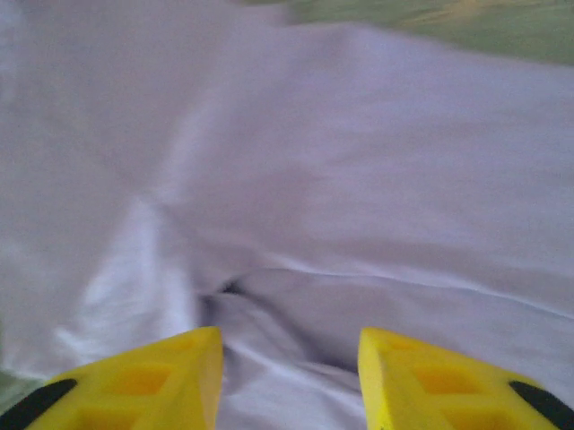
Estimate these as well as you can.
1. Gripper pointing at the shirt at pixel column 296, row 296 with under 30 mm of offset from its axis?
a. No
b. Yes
a
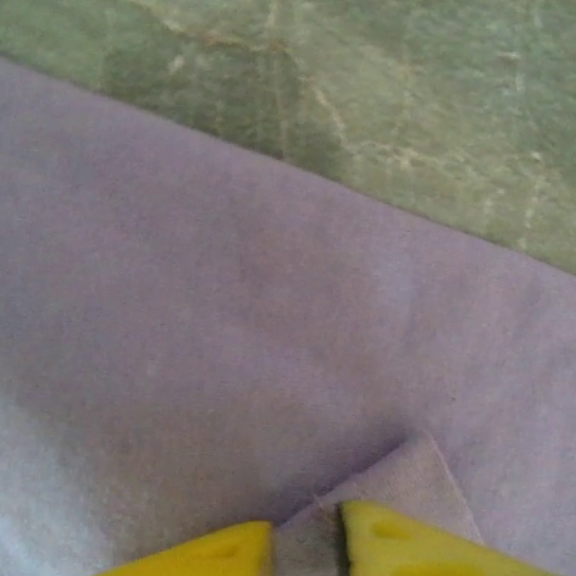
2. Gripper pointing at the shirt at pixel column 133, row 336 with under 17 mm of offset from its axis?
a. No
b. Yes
a
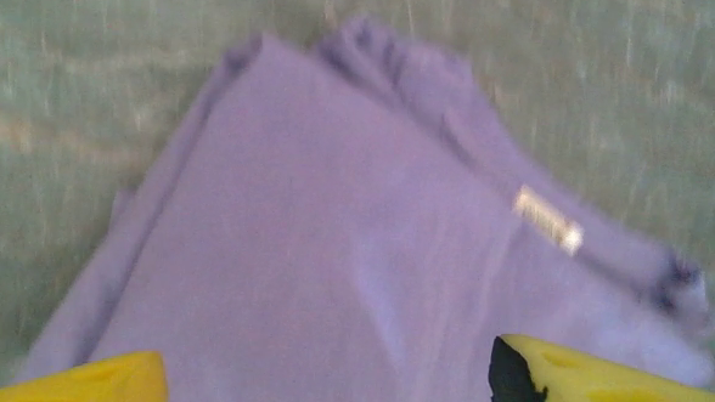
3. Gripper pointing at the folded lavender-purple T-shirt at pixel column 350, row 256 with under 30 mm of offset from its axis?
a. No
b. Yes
a
